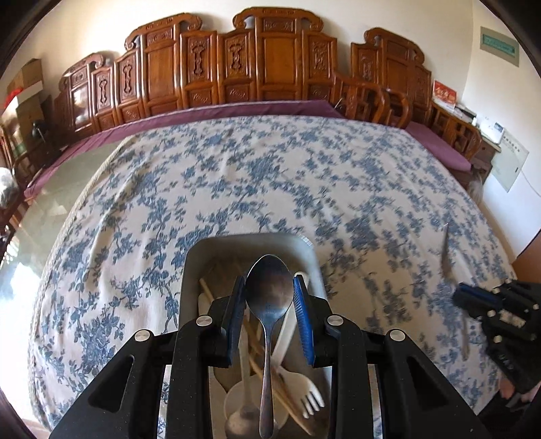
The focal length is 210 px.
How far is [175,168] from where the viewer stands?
376 mm

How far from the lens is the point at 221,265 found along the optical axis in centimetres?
22.9

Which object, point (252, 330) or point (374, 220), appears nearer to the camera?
point (252, 330)

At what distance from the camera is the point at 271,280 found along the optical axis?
125mm

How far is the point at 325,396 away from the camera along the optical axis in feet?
0.469

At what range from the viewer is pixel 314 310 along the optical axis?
8.8cm

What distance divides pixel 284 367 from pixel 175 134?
1.914 feet

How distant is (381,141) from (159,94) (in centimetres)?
121.7

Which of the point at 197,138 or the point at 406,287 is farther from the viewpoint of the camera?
the point at 197,138

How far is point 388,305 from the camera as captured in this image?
206 mm

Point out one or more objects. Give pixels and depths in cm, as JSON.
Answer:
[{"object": "metal spoon", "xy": [269, 297], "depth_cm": 12.2}, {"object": "white plastic fork", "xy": [309, 394], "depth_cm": 13.3}, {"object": "grey bin", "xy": [305, 246], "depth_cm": 20.1}]

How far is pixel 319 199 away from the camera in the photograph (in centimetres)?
32.0

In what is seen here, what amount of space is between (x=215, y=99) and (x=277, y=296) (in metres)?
1.238

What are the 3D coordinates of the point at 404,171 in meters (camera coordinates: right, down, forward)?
(0.317, -0.139, 0.401)

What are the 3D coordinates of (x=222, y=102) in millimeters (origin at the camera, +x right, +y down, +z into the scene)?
(-279, -743, 1027)

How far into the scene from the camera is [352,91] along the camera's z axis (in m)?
0.793

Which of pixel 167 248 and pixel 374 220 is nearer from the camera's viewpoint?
pixel 167 248

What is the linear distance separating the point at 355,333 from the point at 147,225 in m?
0.308
